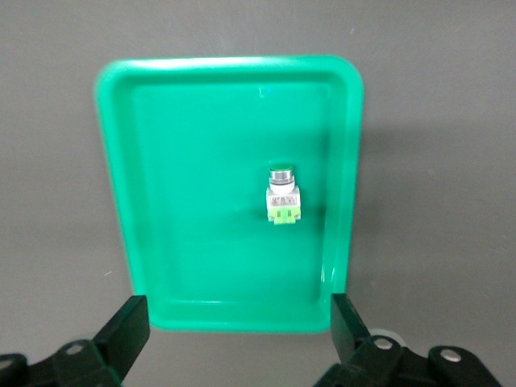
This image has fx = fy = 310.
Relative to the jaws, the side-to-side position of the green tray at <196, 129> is 0.061 meters to the left.
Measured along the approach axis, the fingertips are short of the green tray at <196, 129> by 0.191 meters.
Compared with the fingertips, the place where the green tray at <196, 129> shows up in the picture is higher.
